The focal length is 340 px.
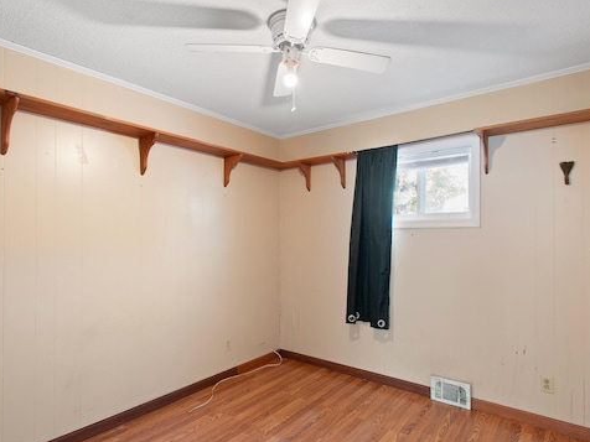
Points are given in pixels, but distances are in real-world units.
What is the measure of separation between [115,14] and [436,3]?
5.30 ft

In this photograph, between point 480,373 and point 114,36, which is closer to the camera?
point 114,36

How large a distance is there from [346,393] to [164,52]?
9.62 ft

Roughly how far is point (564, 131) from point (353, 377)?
262 centimetres

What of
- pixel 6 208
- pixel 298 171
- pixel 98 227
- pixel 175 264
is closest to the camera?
pixel 6 208

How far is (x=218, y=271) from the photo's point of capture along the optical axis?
321 cm

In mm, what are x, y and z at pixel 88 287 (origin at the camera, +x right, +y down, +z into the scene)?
(-1414, 460, 2319)

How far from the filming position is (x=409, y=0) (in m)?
1.70

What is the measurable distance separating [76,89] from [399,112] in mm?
2525

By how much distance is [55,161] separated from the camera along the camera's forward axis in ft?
7.21

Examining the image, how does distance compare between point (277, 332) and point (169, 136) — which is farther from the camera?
point (277, 332)

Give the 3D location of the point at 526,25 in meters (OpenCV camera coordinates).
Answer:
(1.24, -1.05, 1.90)

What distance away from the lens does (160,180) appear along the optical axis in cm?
278

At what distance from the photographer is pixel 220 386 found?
303 cm

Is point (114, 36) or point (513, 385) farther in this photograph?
point (513, 385)

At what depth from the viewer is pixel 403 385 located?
2966 millimetres

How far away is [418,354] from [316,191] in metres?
1.83

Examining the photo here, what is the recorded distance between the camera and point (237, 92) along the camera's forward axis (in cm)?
275

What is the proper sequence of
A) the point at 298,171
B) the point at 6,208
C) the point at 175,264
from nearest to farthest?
1. the point at 6,208
2. the point at 175,264
3. the point at 298,171

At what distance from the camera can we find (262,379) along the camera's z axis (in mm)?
3206

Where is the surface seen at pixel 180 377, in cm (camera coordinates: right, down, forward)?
(-96, 131, 282)

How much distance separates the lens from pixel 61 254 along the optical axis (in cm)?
220

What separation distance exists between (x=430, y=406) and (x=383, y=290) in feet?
3.18
